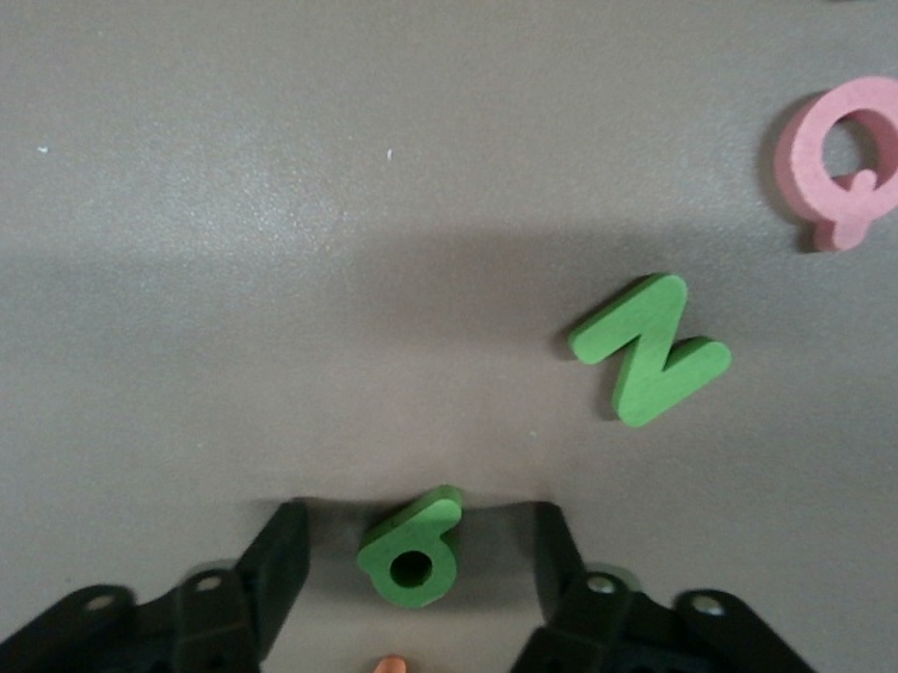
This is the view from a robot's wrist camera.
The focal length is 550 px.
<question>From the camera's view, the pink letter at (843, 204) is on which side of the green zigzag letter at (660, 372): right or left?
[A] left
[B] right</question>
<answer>[B]</answer>
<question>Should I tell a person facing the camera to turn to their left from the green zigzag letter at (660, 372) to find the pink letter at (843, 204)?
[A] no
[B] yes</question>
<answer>[B]</answer>
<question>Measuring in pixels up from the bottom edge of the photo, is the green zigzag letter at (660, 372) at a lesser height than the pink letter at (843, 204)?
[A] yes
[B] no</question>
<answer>[A]</answer>
